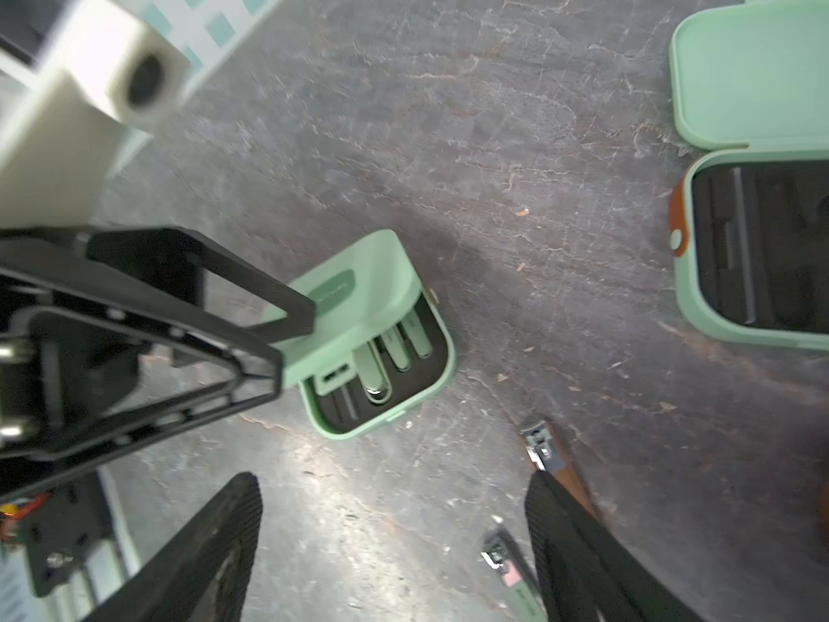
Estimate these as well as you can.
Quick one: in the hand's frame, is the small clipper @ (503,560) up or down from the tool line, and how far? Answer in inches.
For the arm to point straight at the small clipper @ (503,560), its up/down shift in the tool frame is 4.8 inches down.
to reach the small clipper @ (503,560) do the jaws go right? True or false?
true
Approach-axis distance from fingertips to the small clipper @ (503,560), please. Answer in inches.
Counting only the direction the gripper points, the small clipper @ (503,560) is ahead of the jaw tips by 2.1 inches.
